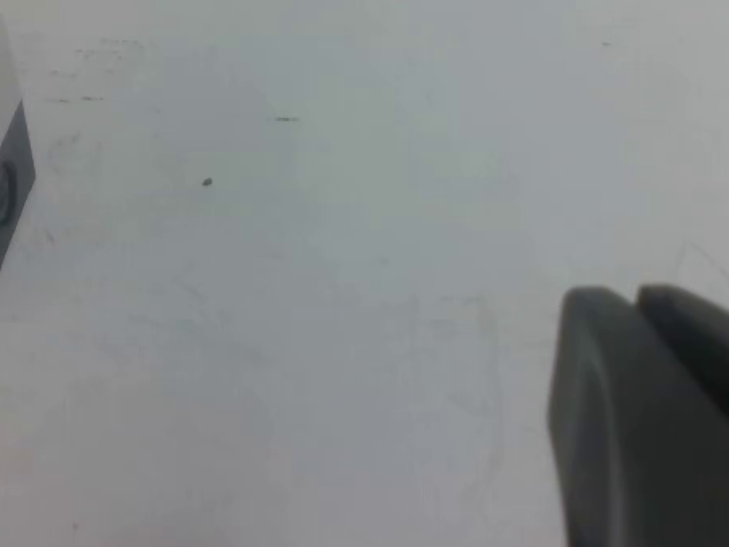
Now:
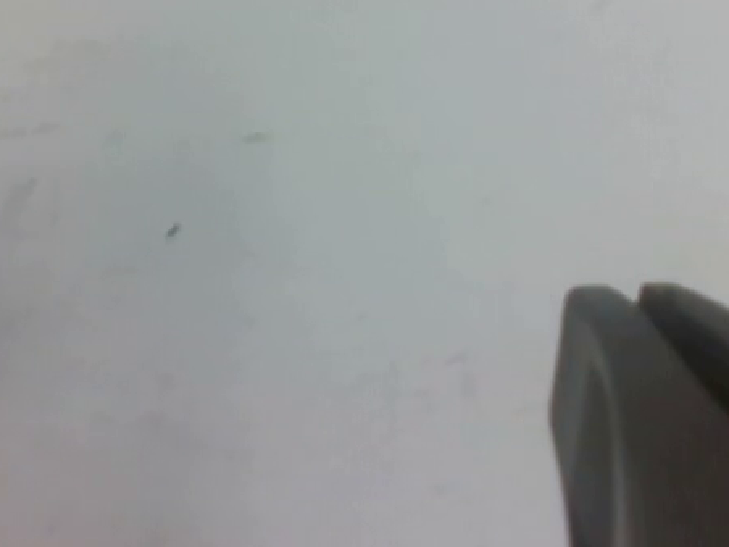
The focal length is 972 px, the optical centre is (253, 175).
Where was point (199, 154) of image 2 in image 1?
[230, 125]
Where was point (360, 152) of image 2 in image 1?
[381, 134]
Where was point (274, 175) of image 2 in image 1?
[300, 146]
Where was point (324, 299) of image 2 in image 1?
[339, 246]
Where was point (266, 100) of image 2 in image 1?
[297, 89]
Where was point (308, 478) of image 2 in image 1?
[313, 386]
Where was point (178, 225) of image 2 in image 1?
[210, 179]
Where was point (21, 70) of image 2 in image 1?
[72, 50]
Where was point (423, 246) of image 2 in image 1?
[435, 211]
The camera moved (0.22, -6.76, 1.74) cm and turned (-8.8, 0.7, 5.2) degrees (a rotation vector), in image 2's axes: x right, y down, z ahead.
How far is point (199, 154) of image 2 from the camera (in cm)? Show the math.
Match in image 1: (230, 125)
Lens distortion: small
Corrected for the turn = (230, 125) rotated by (8.8, -0.7, -5.2) degrees = (206, -24)
Parallax in y = -24 - 154 = -178 px
Pixels from centre = -24 - 175 = -199 px
Depth = (focal length · move down - pixels from centre · move ahead) / parallax = (972 · (-6.76) - (-199) · 1.74) / (-178) = (-6570.72 - (-346.26)) / (-178) = -6224.46 / (-178) = 35.0 cm
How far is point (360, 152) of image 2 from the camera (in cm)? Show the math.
Match in image 1: (381, 134)
Lens distortion: small
Corrected for the turn = (381, 134) rotated by (8.8, -0.7, -5.2) degrees = (360, -29)
Parallax in y = -29 - 152 = -181 px
Pixels from centre = -29 - 175 = -204 px
Depth = (focal length · move down - pixels from centre · move ahead) / parallax = (972 · (-6.76) - (-204) · 1.74) / (-181) = (-6570.72 - (-354.96)) / (-181) = -6215.76 / (-181) = 34.3 cm
